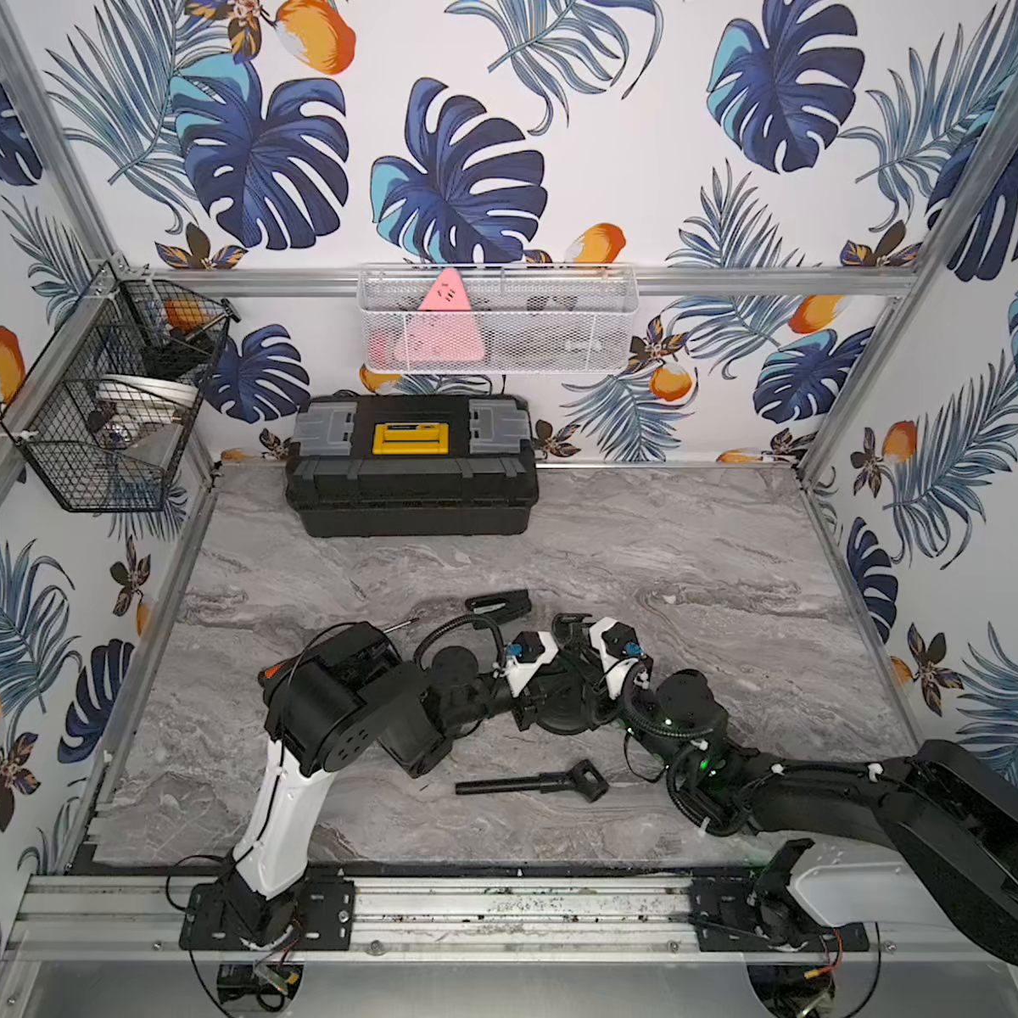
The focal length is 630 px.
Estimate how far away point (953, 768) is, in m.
0.476
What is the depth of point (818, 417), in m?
1.189
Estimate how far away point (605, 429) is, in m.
1.208
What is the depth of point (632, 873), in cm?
80.8
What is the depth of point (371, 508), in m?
1.036
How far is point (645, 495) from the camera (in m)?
1.203
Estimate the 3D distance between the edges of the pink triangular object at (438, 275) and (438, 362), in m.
0.122
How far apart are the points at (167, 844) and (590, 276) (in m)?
0.972
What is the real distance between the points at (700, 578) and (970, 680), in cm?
38.3
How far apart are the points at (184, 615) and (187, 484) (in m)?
0.313
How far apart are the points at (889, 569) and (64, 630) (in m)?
1.246
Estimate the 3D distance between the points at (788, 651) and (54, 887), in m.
1.066
